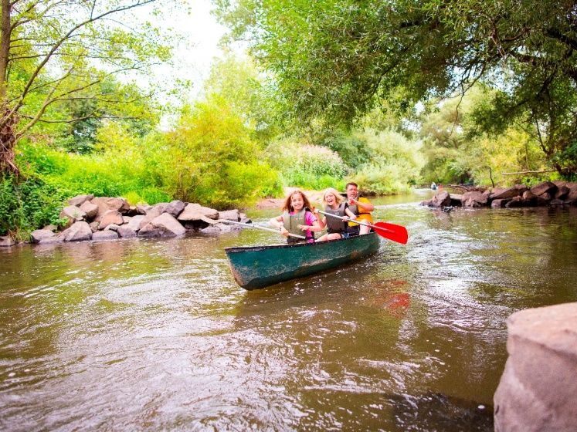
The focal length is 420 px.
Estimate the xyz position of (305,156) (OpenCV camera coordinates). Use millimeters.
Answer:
(1143, -4009, 28418)

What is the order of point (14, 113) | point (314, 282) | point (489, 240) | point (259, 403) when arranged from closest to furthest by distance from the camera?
point (259, 403)
point (314, 282)
point (489, 240)
point (14, 113)

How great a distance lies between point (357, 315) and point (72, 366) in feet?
8.65

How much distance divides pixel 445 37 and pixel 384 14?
1.09 m

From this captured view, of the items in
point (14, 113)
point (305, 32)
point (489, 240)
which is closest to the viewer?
point (305, 32)

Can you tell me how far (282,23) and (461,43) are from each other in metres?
3.34

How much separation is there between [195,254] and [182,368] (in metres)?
5.44

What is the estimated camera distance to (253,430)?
2481mm

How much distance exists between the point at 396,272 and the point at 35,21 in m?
11.7

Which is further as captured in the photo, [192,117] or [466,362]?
[192,117]

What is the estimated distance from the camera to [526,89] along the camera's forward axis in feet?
36.6

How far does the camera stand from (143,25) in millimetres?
11948

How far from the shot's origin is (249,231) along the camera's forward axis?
12.5 metres

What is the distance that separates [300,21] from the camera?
757 cm

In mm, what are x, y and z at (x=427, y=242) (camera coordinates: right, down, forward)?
(2957, 567, 8948)

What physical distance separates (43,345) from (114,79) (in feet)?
34.5

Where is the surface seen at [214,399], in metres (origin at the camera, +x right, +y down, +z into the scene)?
(-0.50, 1.23, 2.86)

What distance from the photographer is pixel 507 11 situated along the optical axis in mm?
5512

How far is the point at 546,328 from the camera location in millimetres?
1677

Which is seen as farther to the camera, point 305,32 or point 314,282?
point 305,32

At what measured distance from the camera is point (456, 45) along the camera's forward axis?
7621 millimetres

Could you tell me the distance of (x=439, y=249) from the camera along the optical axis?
8.02 meters

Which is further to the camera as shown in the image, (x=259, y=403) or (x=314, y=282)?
(x=314, y=282)
